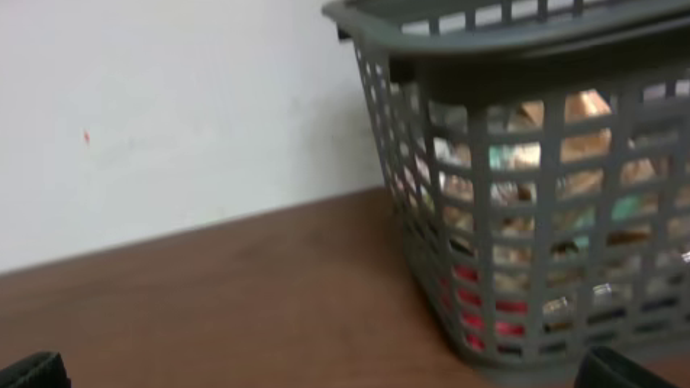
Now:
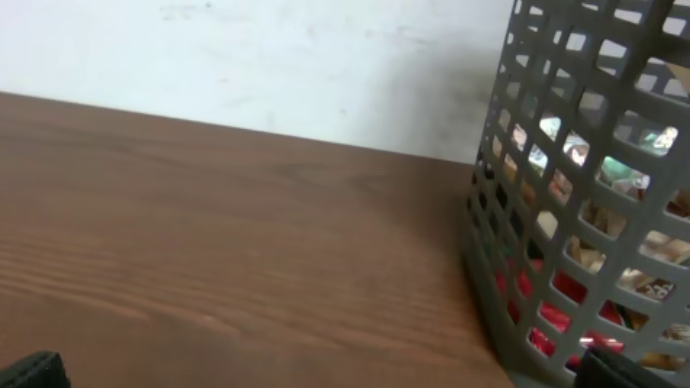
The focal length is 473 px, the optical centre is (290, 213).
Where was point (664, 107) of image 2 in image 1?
[457, 168]
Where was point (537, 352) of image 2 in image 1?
[473, 349]
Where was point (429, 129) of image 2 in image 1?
[354, 166]
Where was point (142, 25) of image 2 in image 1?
[84, 178]
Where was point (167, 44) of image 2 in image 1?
[110, 185]
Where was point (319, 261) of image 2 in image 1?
[297, 329]
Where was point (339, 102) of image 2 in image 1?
[272, 174]
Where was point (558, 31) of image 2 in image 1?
[388, 108]
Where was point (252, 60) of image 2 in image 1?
[186, 170]
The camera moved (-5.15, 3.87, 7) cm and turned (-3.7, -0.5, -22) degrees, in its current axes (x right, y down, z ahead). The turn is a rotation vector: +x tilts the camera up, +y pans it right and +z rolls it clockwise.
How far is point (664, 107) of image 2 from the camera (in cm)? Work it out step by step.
In image 1: (457, 168)
Lens distortion: small
Without the rotation = (457, 168) rotated by (3.7, 0.5, 22) degrees = (473, 205)
Parallax in x = 473 - 664 = -191 px
Pixels from centre = 473 - 290 = 183 px
Depth = (focal length · move right - pixels from centre · move ahead) / parallax = (473 · (-5.15) - 183 · 7) / (-191) = (-2435.95 - 1281) / (-191) = -3716.95 / (-191) = 19.5 cm
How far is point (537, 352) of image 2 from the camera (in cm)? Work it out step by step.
In image 1: (473, 349)
Lens distortion: small
Without the rotation = (473, 349) rotated by (3.7, 0.5, 22) degrees = (416, 375)
Parallax in x = 416 - 537 = -121 px
Pixels from centre = 416 - 290 = 126 px
Depth = (focal length · move right - pixels from centre · move ahead) / parallax = (473 · (-5.15) - 126 · 7) / (-121) = (-2435.95 - 882) / (-121) = -3317.95 / (-121) = 27.4 cm
